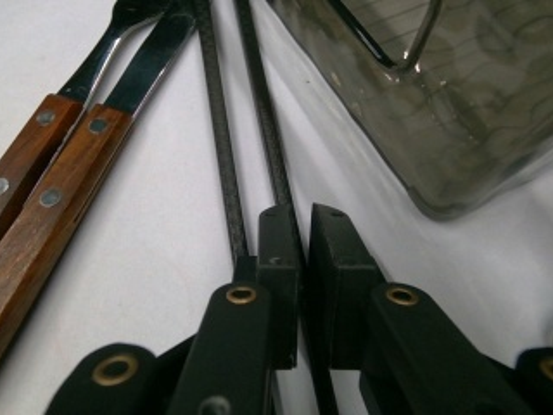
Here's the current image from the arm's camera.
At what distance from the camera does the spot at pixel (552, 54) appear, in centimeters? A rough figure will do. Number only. 6
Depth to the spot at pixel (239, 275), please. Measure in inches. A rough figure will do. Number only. 3
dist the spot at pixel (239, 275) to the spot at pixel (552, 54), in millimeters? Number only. 70
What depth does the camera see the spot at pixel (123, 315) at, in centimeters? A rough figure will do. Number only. 10
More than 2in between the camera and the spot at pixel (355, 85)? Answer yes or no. yes
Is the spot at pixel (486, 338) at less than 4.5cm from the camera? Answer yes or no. no
